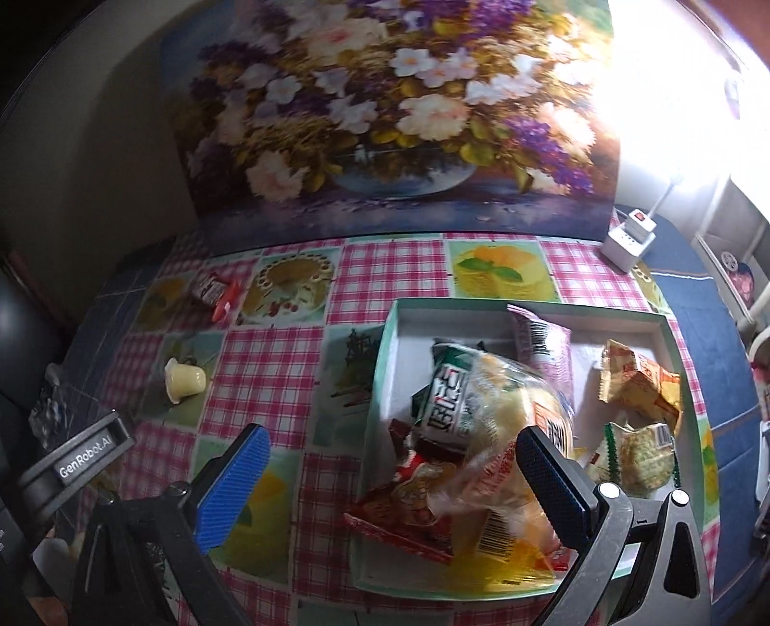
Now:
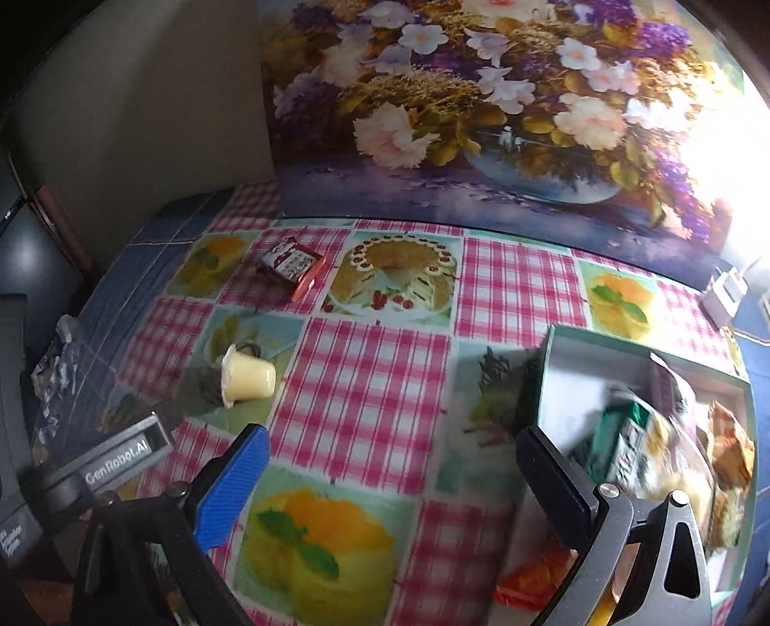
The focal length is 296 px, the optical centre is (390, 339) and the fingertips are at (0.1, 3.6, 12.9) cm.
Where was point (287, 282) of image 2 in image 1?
[211, 307]
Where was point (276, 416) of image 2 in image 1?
[207, 406]
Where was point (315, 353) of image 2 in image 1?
[231, 356]
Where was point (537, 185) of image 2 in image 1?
[396, 186]
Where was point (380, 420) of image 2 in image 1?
[273, 397]
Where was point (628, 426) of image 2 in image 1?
[446, 370]
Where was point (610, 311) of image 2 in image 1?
[477, 279]
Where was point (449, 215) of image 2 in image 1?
[331, 230]
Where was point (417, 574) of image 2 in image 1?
[306, 513]
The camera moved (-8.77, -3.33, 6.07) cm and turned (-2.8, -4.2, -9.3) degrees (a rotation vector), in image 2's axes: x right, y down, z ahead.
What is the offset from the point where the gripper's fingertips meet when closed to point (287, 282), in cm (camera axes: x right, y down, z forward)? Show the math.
Match in image 1: (211, 307)
Lens distortion: too large to triangulate
Estimated depth: about 25.8 cm
Right of the camera: about -9.5 cm
Down from the camera: about -5.2 cm
Offset = (right, down, depth) - fingertips = (-9.5, -5.2, 25.8) - (0.1, 3.6, 12.9) = (-9.6, -8.8, 12.9) cm
Between the fingers? no
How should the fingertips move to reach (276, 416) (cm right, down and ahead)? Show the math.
Match in image 1: (207, 406)
Lens distortion: significant, but it mostly cancels in the depth
Without the rotation = (207, 406) rotated by (2.8, 4.2, 9.3) degrees = (230, 361)
Parallax in y = 361 - 416 = -55 px
Pixels from centre = 361 - 339 = 22 px
Depth = (focal length * move down - pixels from centre * move ahead) / parallax = (296 * (-3.33) - 22 * 6.07) / (-55) = (-985.68 - 133.54) / (-55) = -1119.22 / (-55) = 20.3 cm
Right of the camera: about -8.5 cm
Down from the camera: about 5.7 cm
Offset = (right, down, depth) - fingertips = (-8.5, 5.7, 20.3) - (0.1, 3.6, 12.9) = (-8.6, 2.1, 7.4) cm
Between the fingers? no
